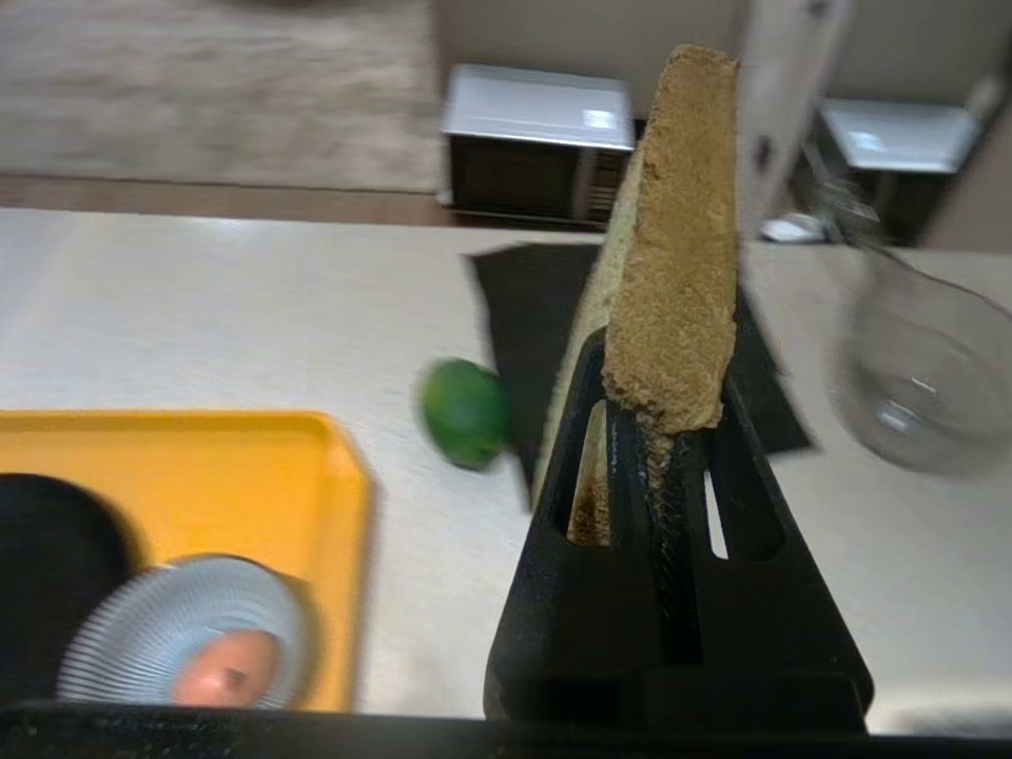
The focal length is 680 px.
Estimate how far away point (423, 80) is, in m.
2.292
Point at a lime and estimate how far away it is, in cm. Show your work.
Pixel: (462, 396)
Edges: (456, 359), (472, 468)
Apparent size = √((472 − 456)² + (468 − 359)²) = 110 px
Actual size ≈ 8.2 cm
Distance = focal length × actual size ÷ apparent size = 680 × 8.2 ÷ 110 = 50.7 cm
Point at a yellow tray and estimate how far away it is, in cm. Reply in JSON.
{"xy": [241, 483], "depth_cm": 49.2}
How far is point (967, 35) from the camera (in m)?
1.997
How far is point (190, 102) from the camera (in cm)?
209.2
